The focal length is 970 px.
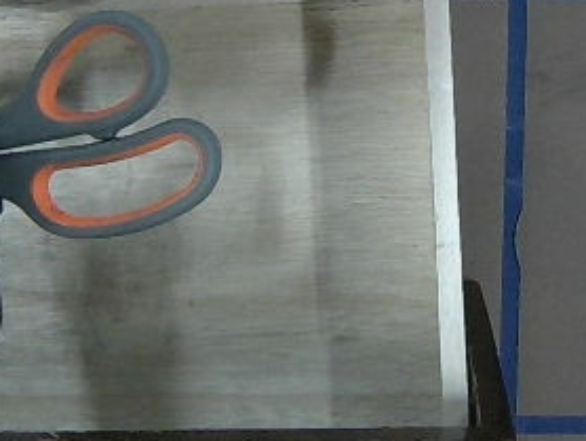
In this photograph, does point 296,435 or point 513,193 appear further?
point 513,193

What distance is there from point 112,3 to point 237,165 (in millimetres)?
81

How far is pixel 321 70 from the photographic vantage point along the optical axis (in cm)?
39.3

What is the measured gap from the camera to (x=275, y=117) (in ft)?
1.321

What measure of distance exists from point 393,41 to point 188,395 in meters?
0.173

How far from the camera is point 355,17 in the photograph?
14.97 inches

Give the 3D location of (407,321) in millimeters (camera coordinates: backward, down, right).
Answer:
(-409, 42, 48)

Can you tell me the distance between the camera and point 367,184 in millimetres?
402

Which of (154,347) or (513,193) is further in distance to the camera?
(513,193)

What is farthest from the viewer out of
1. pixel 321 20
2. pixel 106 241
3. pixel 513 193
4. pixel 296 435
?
pixel 513 193

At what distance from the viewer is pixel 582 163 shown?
0.509 metres

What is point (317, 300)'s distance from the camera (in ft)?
1.361

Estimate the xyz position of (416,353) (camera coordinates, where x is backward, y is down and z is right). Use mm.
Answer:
(-411, 55, 51)

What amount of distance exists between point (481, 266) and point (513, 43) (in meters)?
0.123

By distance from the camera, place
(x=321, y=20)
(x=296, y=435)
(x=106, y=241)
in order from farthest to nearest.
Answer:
(x=106, y=241)
(x=321, y=20)
(x=296, y=435)

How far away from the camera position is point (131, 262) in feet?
1.393

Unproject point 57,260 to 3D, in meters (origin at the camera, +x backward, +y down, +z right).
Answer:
(-0.430, 0.016, -0.096)

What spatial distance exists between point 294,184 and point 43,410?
0.477ft

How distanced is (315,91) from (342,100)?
0.012 meters

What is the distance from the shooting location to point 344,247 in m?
0.408

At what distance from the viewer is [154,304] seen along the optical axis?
42.7 centimetres

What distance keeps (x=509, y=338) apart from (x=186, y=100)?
23.6cm
